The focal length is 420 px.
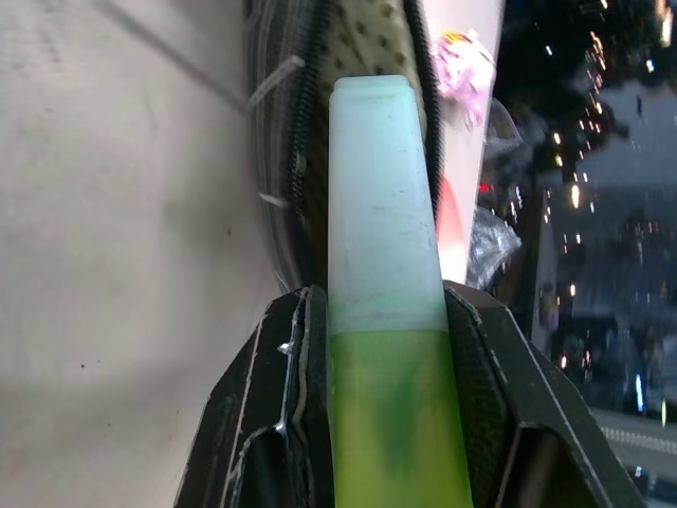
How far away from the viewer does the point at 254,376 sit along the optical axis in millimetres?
65

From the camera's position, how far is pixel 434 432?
7.5 cm

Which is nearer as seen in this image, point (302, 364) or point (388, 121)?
point (302, 364)

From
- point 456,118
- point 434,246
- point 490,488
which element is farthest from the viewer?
point 456,118

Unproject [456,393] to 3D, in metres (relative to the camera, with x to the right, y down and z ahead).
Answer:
(0.023, 0.026, 0.079)

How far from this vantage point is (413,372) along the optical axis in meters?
0.079

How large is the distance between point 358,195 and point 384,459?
2.24 inches

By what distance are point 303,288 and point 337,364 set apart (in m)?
0.020

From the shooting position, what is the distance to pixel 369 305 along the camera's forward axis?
86 millimetres

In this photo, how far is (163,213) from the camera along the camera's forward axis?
163mm

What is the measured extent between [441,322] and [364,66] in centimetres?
8.6

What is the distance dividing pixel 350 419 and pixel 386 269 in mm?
31

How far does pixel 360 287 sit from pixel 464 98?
0.408m

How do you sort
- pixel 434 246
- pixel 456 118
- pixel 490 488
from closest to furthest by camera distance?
pixel 490 488
pixel 434 246
pixel 456 118

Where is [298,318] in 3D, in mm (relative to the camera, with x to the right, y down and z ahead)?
(-7, 12, 81)

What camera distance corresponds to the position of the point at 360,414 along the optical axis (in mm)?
77

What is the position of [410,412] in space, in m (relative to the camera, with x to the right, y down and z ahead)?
(0.014, 0.029, 0.076)

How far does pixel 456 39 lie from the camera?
40.6cm

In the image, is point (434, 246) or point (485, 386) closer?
point (485, 386)

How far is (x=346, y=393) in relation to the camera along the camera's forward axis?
0.257 ft

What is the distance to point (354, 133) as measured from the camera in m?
0.108

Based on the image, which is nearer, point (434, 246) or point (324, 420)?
point (324, 420)

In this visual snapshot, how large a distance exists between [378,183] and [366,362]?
0.043 metres
